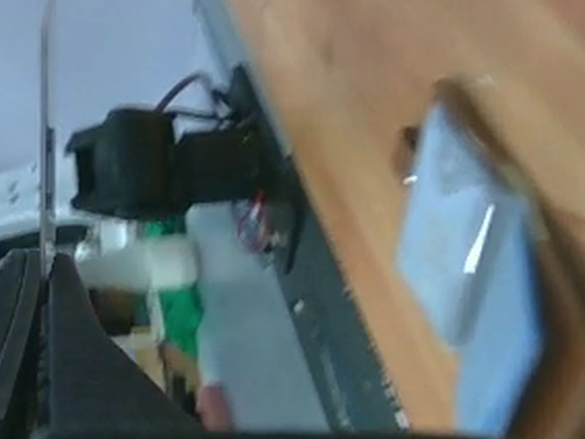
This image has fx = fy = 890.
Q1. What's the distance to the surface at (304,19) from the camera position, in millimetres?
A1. 614 millimetres.

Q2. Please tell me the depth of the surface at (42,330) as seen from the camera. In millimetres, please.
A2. 102 millimetres.

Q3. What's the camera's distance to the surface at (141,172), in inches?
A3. 26.6 inches.

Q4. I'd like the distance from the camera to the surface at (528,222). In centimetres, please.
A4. 34.9 centimetres.

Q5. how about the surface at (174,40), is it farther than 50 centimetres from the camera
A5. Yes.

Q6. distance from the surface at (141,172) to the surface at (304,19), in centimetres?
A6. 17.1 centimetres.

